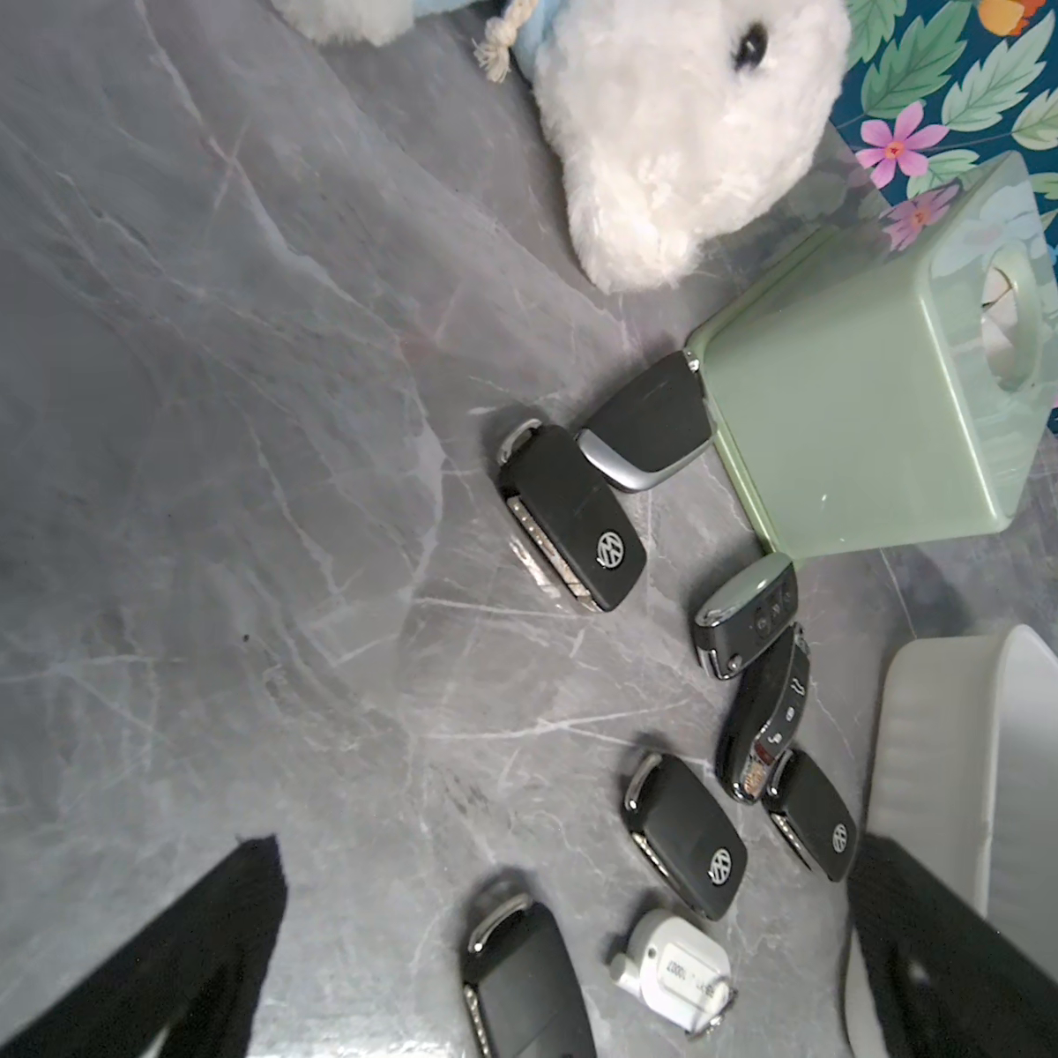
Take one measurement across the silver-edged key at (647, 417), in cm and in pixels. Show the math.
Real span ≈ 3.8 cm
Edges: (624, 385), (682, 466)
Apparent span = √((682 - 624)² + (466 - 385)²) = 100 px
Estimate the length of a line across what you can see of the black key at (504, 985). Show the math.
Real span ≈ 3.4 cm
Edges: (464, 996), (573, 967)
Apparent span = √((573 - 464)² + (996 - 967)²) = 113 px
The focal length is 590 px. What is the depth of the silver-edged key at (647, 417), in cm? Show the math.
Distance = focal length × real span / apparent span = 590 × 3.8 / 100 = 22.4 cm
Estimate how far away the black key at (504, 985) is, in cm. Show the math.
Distance = focal length × real span / apparent span = 590 × 3.4 / 113 = 17.8 cm
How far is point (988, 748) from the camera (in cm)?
29.7
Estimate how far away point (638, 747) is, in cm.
23.2
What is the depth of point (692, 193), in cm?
20.5
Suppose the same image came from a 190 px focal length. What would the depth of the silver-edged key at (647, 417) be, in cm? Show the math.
Distance = focal length × real span / apparent span = 190 × 3.8 / 100 = 7.2 cm
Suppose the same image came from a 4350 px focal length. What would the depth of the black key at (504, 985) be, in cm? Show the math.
Distance = focal length × real span / apparent span = 4350 × 3.4 / 113 = 130.9 cm
